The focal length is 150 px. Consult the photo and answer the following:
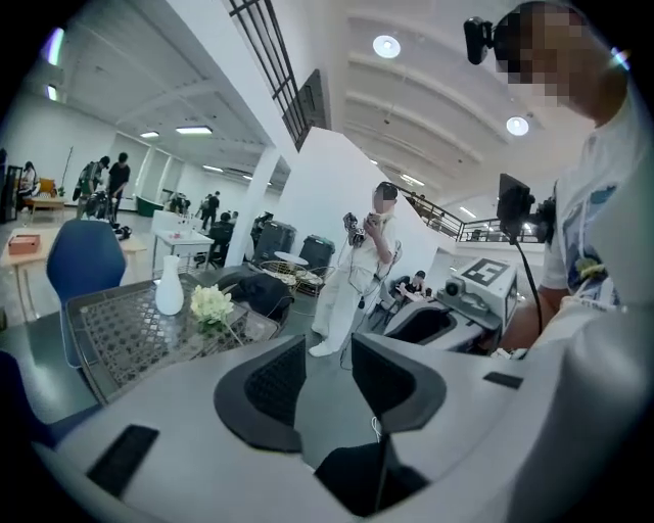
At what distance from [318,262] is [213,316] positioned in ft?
7.83

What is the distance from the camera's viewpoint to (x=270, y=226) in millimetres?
2856

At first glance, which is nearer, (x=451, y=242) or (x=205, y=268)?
(x=205, y=268)

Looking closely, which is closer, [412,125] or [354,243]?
[354,243]

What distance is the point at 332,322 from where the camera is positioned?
4.540ft

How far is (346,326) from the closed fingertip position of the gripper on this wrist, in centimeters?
139.8

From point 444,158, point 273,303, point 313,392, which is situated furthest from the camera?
point 444,158

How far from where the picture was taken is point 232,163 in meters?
4.63

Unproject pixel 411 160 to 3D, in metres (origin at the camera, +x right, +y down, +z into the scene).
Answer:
(3.833, -4.623, 5.974)

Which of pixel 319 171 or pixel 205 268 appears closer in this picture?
pixel 205 268

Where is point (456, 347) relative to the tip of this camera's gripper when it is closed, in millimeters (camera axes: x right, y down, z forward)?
(118, 34, 5)

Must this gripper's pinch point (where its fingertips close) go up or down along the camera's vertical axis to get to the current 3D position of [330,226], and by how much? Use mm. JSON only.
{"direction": "up", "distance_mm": 829}

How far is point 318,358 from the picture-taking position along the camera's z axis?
1615 millimetres

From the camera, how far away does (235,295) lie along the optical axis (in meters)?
0.92

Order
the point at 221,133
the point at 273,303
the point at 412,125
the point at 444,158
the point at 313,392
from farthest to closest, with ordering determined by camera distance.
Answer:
the point at 444,158 → the point at 412,125 → the point at 221,133 → the point at 313,392 → the point at 273,303

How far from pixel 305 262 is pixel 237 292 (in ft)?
4.38

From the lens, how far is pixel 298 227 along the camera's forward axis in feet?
11.49

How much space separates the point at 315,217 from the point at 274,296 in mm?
2753

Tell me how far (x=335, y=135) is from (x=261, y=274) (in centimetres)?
394.0

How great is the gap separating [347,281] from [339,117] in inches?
246.81

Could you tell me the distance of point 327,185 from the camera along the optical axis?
11.135ft

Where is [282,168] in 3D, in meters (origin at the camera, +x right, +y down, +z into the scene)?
(-1.152, -2.293, 3.433)

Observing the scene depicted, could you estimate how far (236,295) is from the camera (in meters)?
0.92

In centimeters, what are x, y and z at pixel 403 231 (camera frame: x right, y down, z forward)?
(170.7, -65.9, 332.7)

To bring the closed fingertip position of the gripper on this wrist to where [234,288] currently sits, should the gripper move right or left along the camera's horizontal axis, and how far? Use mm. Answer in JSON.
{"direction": "left", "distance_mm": 646}

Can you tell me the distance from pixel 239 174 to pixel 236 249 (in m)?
4.20

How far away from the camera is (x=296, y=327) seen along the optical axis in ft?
6.08
